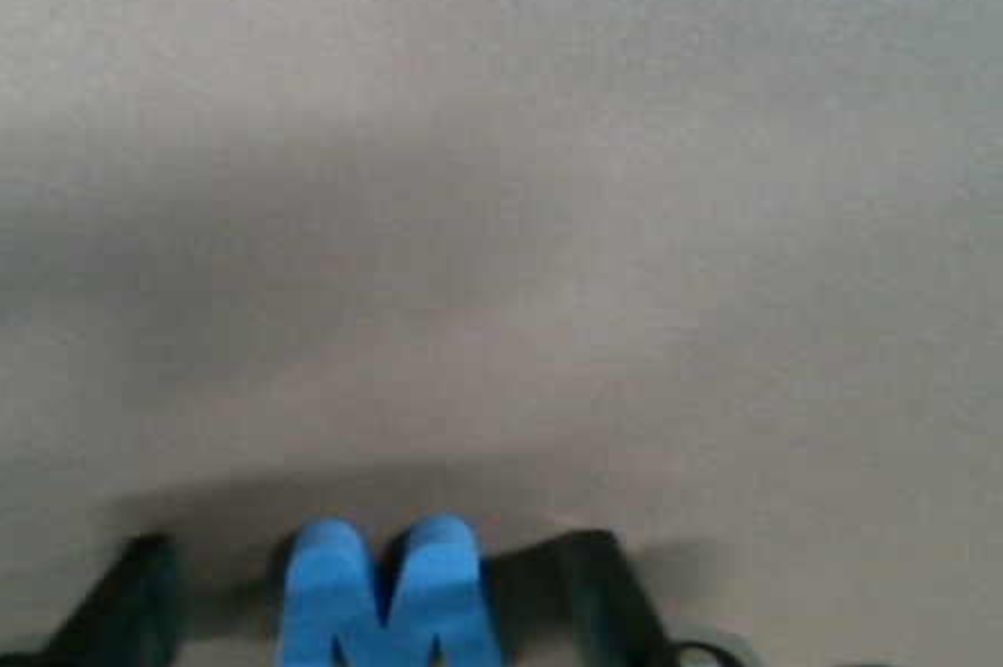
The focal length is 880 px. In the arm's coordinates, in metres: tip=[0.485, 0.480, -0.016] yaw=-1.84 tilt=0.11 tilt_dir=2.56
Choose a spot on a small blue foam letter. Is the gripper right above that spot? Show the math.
Small blue foam letter: pixel (330, 596)
Spot straight below the gripper: (375, 557)
Error right in the image: about -0.005 m
Error up in the image: about 0.006 m (as if seen from straight overhead; perspective puts the point's pixel below the landing spot)
Image right, in the arm's axes = (cos(yaw), sin(yaw)) = (cos(-1.84), sin(-1.84)) = (-0.266, -0.964)
Image up, in the arm's axes = (-sin(yaw), cos(yaw)) = (0.964, -0.266)
Move = error right * image right + error up * image up = -0.005 * (-0.266, -0.964) + 0.006 * (0.964, -0.266) = (0.007, 0.003) m
Target = tip + move = (0.485, 0.480) + (0.007, 0.003) = (0.492, 0.483) m
Distance to move = sqrt(0.007^2 + 0.003^2) = 0.008 m
Lined up (within 0.02 m)? 0.008 < 0.02, so yes
